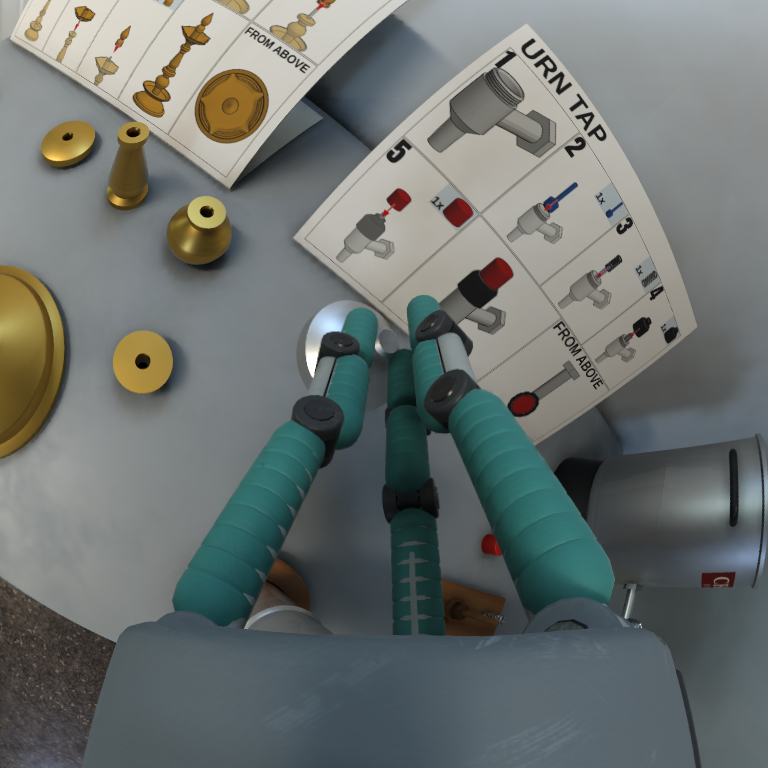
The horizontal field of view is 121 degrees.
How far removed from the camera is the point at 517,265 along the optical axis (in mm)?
333

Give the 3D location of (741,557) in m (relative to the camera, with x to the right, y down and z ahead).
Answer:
(0.434, 0.210, 0.251)

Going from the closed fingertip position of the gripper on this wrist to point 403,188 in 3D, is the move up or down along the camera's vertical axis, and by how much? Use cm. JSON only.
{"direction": "up", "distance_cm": 15.4}

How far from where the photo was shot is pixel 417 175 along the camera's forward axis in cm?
28.3

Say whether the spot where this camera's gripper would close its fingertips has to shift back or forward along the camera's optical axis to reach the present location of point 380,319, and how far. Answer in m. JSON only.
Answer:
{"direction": "forward", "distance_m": 0.040}

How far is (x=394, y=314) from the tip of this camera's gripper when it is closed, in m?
0.211

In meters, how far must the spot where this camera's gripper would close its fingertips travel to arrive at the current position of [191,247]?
0.185

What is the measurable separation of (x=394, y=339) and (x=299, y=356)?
0.162 feet

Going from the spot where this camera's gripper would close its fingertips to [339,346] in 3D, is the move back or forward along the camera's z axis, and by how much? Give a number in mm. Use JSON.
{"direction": "back", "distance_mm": 35}

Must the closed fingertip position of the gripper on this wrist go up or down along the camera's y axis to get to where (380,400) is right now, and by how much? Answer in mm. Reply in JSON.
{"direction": "down", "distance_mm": 28}

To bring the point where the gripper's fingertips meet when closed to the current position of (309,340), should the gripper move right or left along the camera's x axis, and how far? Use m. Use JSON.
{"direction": "left", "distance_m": 0.043}

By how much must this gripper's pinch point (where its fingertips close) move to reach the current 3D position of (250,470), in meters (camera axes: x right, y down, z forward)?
(-0.038, 0.040, -0.084)

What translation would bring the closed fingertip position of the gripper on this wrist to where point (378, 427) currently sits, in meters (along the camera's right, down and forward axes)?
(-0.011, 0.060, 0.181)

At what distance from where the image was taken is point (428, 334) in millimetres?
125

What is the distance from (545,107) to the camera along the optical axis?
234 millimetres

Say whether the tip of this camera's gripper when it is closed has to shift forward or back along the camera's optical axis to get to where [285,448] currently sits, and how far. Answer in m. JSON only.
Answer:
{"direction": "back", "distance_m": 0.079}

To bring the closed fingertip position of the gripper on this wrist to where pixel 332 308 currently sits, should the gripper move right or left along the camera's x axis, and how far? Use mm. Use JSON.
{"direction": "left", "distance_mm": 33}

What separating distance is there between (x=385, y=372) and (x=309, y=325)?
0.047 meters

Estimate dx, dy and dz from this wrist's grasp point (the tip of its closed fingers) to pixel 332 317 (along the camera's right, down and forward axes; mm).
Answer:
(-32, -16, 19)

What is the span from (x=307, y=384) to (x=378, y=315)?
0.058m
